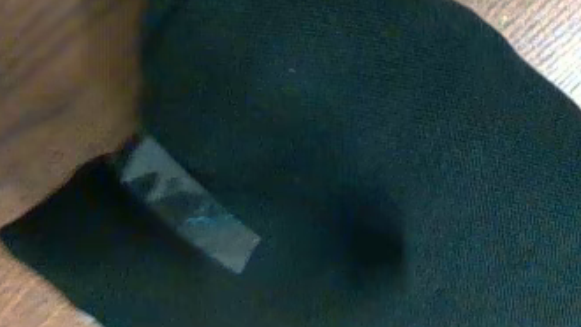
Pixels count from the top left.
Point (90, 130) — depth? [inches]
approximately 7.4in
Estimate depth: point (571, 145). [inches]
approximately 5.4in
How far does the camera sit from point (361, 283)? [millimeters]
approximately 143mm
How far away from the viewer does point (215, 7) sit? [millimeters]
approximately 135mm
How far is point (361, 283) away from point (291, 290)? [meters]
approximately 0.018m
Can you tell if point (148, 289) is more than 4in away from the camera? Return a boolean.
true
